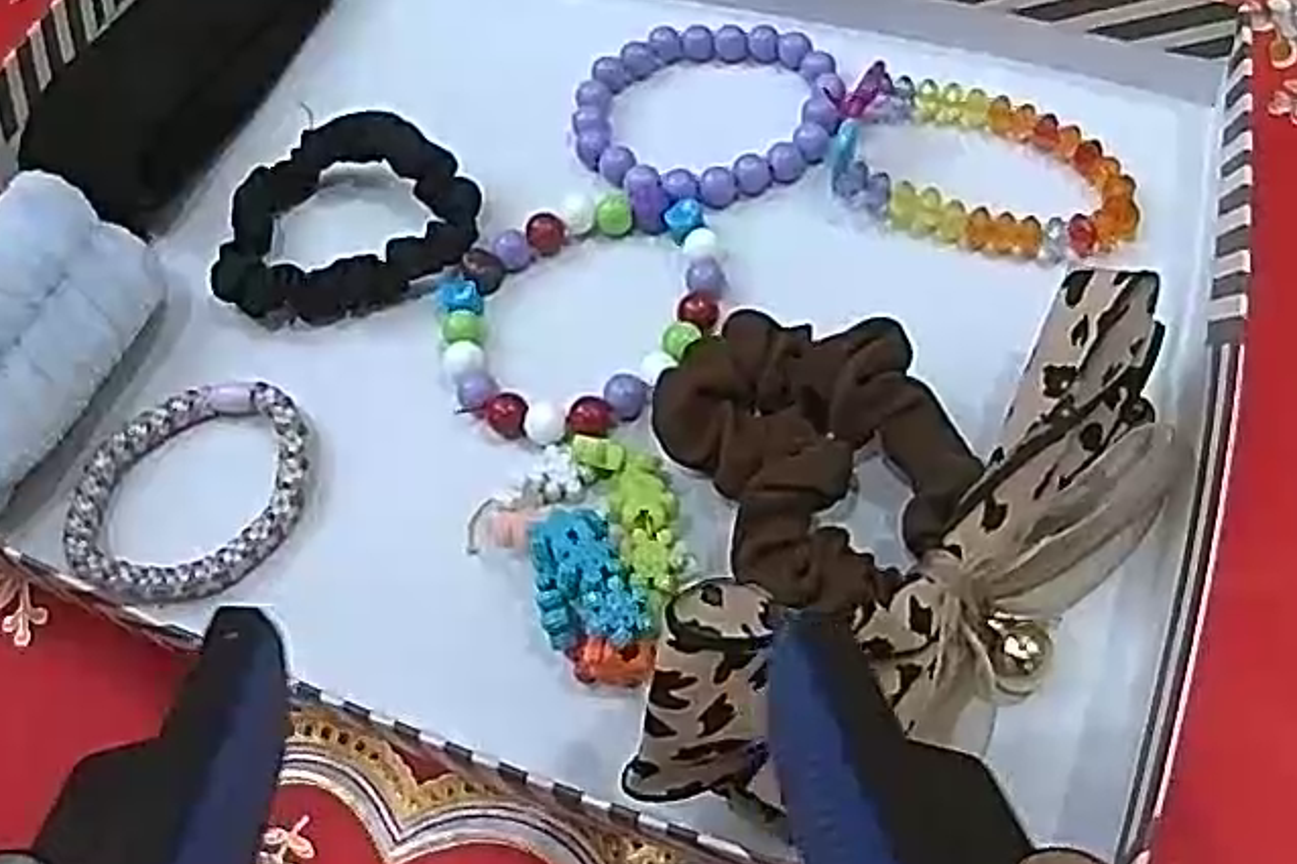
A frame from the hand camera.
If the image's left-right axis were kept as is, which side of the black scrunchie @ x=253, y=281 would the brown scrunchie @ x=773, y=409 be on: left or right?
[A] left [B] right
B
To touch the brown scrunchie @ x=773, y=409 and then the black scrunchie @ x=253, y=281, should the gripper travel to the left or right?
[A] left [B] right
A
